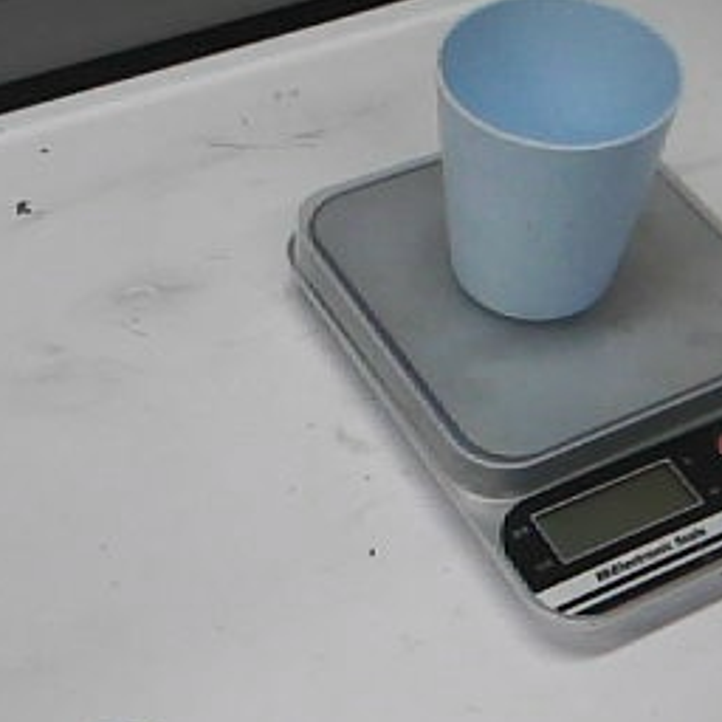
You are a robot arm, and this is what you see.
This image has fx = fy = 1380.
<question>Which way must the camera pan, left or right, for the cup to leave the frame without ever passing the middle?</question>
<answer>left</answer>
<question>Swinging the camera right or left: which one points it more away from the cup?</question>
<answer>left</answer>
